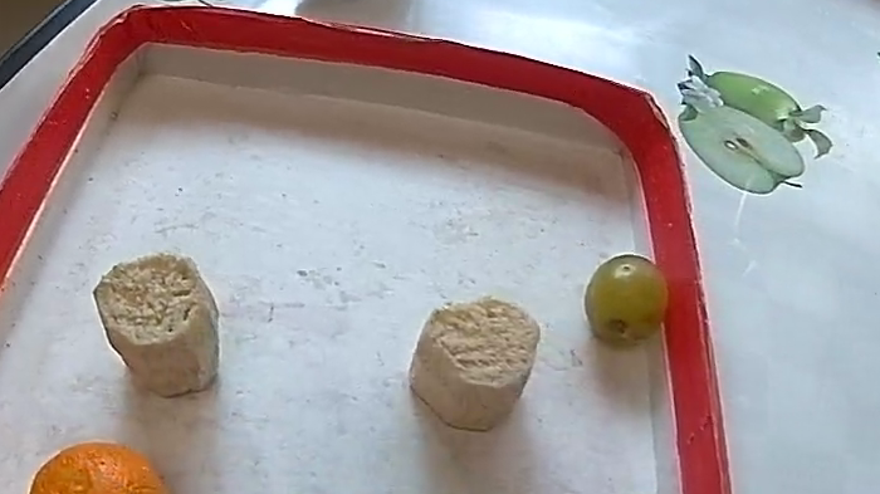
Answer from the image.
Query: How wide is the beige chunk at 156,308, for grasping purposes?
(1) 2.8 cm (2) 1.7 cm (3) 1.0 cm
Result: (1) 2.8 cm
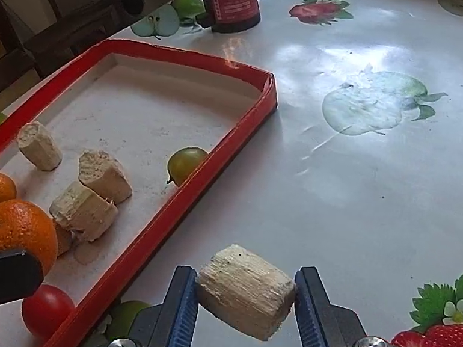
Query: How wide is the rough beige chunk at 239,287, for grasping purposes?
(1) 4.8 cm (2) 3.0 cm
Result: (2) 3.0 cm
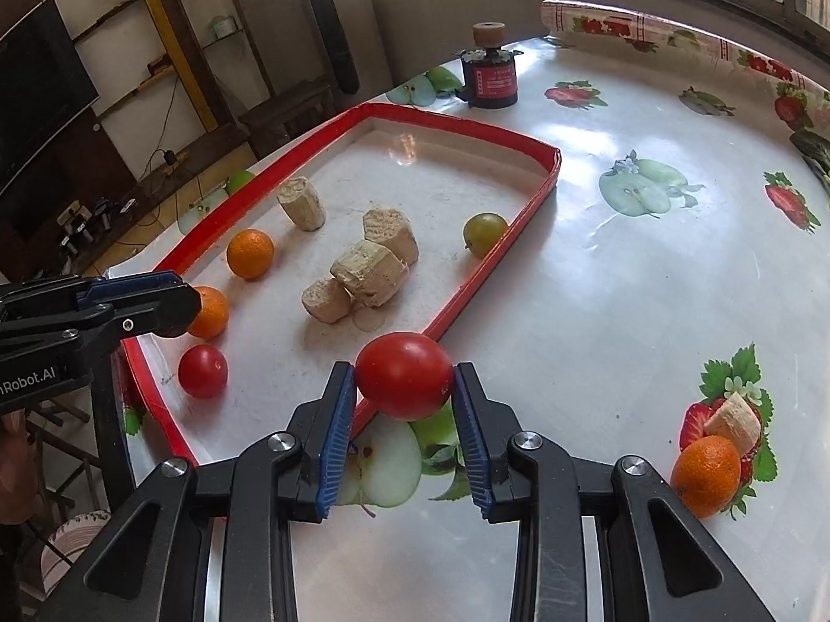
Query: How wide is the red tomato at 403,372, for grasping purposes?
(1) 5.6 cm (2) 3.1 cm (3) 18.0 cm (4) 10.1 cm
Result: (2) 3.1 cm
